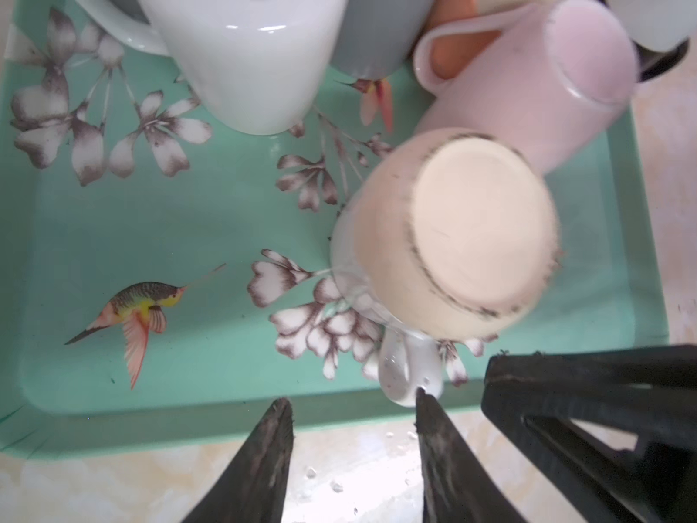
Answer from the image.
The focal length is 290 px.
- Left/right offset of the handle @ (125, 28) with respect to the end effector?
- Left 13.4 cm.
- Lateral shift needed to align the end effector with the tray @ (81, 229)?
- Left 14.7 cm.
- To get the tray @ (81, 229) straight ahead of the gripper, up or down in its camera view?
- Up.
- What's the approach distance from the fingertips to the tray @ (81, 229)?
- 8.5 cm.
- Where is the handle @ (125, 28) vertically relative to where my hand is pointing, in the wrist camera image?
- Up 12.0 cm.
